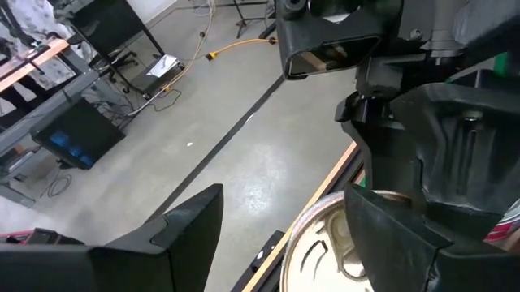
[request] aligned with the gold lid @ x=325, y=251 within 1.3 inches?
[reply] nope
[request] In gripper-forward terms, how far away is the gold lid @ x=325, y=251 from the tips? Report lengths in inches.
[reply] 1.3 inches
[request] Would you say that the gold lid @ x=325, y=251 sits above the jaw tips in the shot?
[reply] nope
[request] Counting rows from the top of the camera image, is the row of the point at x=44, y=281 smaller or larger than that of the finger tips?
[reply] larger
